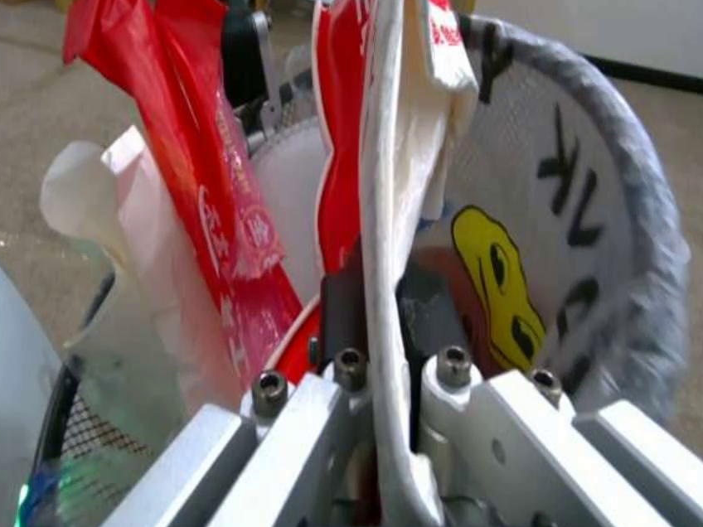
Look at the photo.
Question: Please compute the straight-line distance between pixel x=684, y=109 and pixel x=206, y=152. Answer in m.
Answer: ~1.9 meters

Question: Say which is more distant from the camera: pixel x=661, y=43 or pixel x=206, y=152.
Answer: Pixel x=661, y=43 is deeper.

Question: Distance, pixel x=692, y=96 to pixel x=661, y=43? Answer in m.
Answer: Roughly 0.2 meters in a straight line.

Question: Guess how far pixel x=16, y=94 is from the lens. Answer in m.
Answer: 1.0 meters, roughly.

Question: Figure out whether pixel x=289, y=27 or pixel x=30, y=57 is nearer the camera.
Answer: Pixel x=30, y=57, it seems.

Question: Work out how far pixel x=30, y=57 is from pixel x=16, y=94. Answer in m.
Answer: Roughly 0.2 meters in a straight line.

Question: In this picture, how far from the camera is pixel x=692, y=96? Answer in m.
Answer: Roughly 1.7 meters.

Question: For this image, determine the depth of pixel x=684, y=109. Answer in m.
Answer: Roughly 1.5 meters from the viewpoint.

